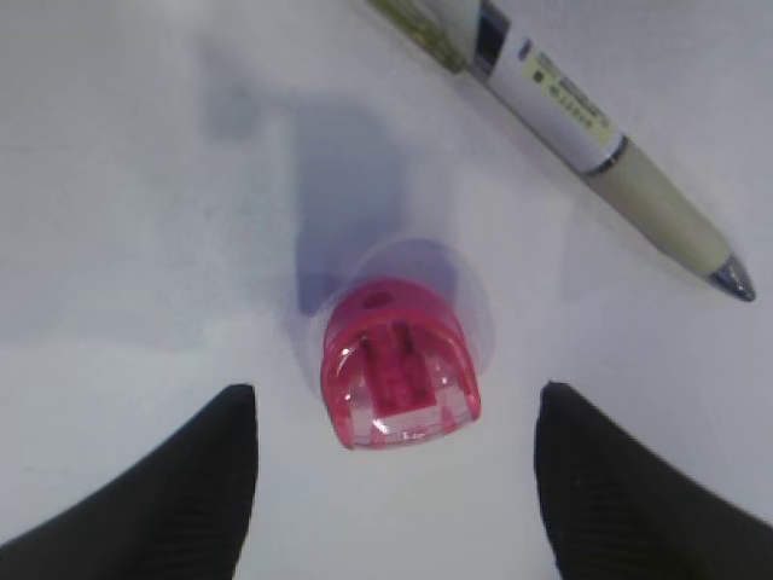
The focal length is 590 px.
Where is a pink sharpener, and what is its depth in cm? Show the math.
Location: (400, 364)
Edge pixels: (365, 282), (419, 443)
Size in pixels = √((419 - 365)² + (443 - 282)²) = 170 px
Physical size ≈ 4.1 cm
Distance from the camera = focal length · physical size / size in pixels = 590 · 4.1 / 170 = 14.2 cm
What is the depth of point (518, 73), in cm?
11.9
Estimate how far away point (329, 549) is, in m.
0.182
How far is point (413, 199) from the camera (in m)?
0.137
